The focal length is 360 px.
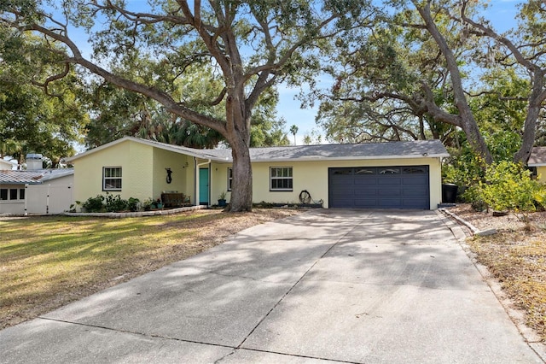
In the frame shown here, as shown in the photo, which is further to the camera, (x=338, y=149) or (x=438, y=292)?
(x=338, y=149)

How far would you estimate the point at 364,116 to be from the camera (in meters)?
23.6

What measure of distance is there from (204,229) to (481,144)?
469 inches

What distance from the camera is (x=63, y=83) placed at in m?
15.4

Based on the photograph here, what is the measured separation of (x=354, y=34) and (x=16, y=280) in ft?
36.1

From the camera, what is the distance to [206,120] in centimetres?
1341

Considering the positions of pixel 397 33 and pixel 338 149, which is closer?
pixel 397 33

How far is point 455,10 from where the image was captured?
661 inches

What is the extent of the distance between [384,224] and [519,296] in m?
6.90

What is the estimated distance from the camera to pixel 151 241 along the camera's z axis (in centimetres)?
823

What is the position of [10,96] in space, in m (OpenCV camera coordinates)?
(-15.26, -4.94, 21.02)

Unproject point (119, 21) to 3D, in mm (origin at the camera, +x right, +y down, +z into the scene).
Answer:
(-5765, -6022, 13602)

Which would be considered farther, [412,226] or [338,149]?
[338,149]

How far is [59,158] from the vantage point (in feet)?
102

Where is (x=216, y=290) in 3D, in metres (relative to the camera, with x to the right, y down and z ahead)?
(-0.75, 1.42, 4.76)

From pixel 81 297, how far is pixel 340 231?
6.47 meters

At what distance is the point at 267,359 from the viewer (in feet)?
9.57

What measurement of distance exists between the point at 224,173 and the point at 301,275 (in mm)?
14347

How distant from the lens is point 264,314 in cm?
388

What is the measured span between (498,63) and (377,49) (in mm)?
9711

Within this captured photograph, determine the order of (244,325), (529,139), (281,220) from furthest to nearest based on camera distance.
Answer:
(529,139) > (281,220) > (244,325)

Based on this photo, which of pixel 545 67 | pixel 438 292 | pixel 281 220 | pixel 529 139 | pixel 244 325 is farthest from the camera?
pixel 545 67

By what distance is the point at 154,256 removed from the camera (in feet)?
22.1
